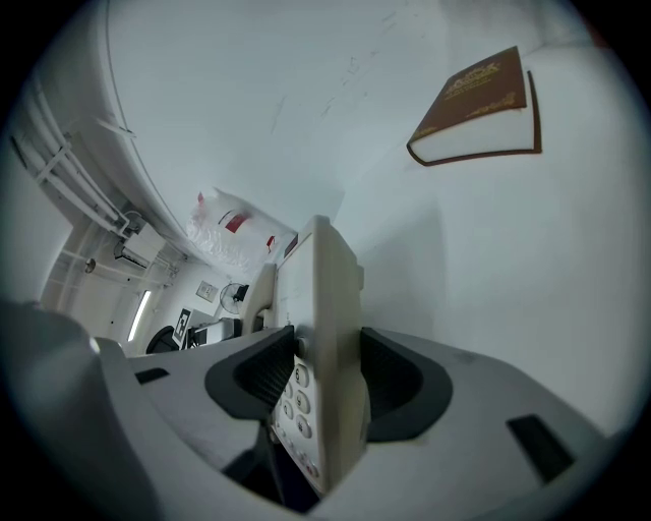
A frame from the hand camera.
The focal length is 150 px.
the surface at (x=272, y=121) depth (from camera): 14 in
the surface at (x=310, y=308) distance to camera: 4 in
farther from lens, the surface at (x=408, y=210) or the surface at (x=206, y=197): the surface at (x=206, y=197)
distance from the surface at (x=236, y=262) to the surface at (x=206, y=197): 16 in
